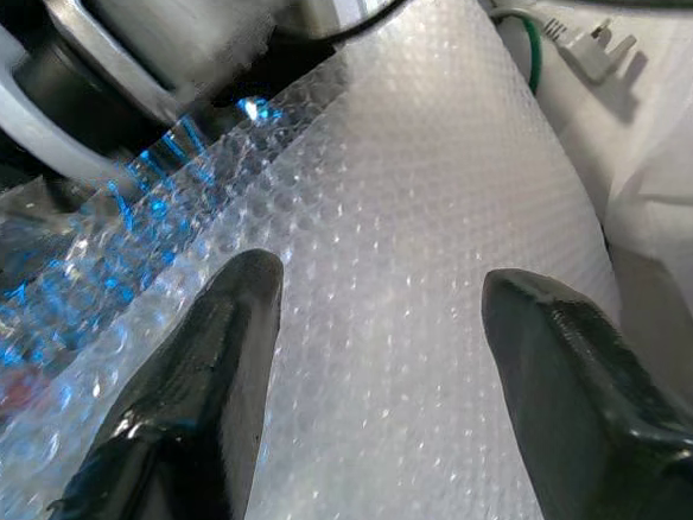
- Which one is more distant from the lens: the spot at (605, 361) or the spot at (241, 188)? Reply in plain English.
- Given the spot at (605, 361) and the spot at (241, 188), the farther one from the lens is the spot at (241, 188).
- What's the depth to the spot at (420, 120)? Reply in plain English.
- Seen from the camera, the spot at (420, 120) lies at a depth of 238 mm.
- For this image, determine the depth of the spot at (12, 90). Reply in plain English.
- The camera depth at the spot at (12, 90) is 139 mm.
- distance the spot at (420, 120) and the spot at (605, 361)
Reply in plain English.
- The segment joining the spot at (420, 120) and the spot at (605, 361) has a length of 193 mm.
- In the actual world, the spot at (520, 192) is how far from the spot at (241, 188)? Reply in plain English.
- The real-world distance between the spot at (520, 192) and the spot at (241, 188) is approximately 186 mm.
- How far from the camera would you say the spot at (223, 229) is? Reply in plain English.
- Along the camera's viewing axis, the spot at (223, 229) is 149 mm out.
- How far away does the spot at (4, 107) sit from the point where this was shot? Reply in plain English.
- As far as I can tell, the spot at (4, 107) is 138 mm from the camera.
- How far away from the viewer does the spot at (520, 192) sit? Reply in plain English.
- The spot at (520, 192) lies at roughly 281 mm from the camera.
